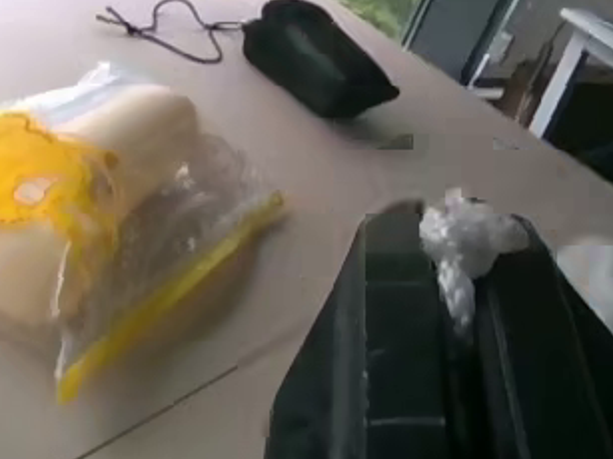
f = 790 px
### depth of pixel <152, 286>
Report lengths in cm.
38.5

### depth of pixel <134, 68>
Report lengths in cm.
62.6

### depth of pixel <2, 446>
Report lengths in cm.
30.5

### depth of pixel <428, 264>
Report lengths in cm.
7.4

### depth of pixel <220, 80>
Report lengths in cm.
67.1

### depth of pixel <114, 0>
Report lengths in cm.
72.4

